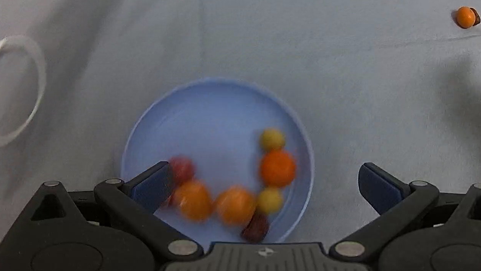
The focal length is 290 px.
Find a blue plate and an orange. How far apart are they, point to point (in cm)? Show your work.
Blue plate: pixel (214, 123), depth ≈ 31.2 cm
Orange: pixel (277, 165), depth ≈ 27.1 cm
Gap in the image plane ≈ 7.9 cm
Depth gap = 31.2 - 27.1 = 4.1 cm
Straight-line distance = √(gap in the image plane² + depth gap²) = √(7.9² + 4.1²) = 8.9 cm
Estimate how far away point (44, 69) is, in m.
0.23
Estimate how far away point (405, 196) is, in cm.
9.4
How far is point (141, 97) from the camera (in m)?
0.33
